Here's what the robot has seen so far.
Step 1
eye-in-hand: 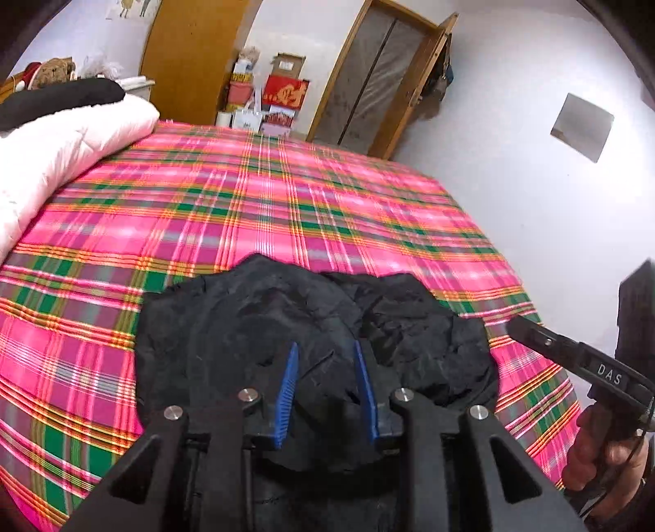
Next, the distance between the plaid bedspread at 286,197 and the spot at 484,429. 61.8 cm
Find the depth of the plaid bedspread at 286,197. 60.1 cm
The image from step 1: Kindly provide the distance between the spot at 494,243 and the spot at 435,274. 113.4 cm
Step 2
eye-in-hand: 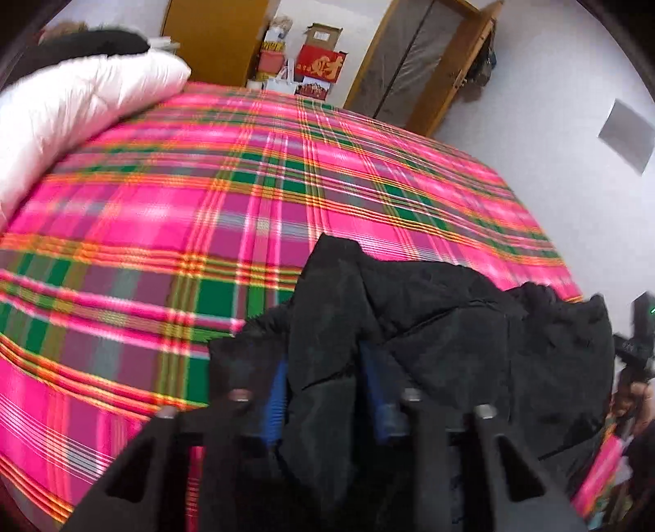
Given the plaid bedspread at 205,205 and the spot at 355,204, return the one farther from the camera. The spot at 355,204
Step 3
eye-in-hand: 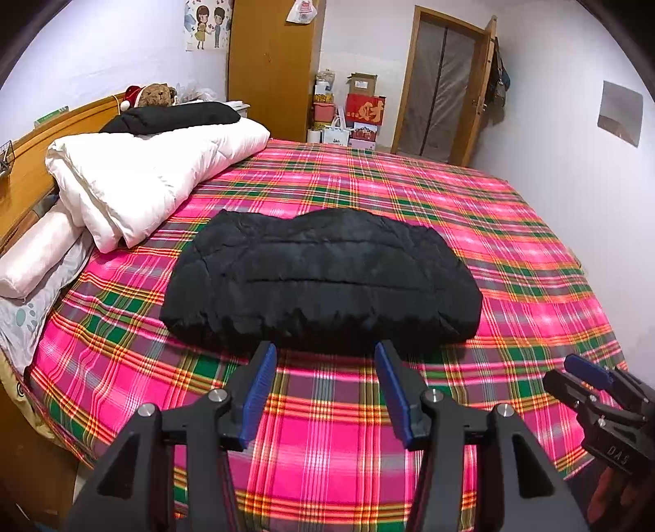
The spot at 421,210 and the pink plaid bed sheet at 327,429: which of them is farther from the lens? The spot at 421,210
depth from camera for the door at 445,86 209.3 cm
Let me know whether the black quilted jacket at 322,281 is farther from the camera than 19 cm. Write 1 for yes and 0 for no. 1
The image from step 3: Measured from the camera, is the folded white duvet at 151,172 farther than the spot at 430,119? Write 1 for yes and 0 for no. 0
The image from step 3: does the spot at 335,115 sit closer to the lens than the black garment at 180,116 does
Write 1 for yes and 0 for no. 0
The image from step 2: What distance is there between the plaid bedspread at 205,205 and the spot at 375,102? 289.8 cm
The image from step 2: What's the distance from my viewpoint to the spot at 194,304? 19.9 cm
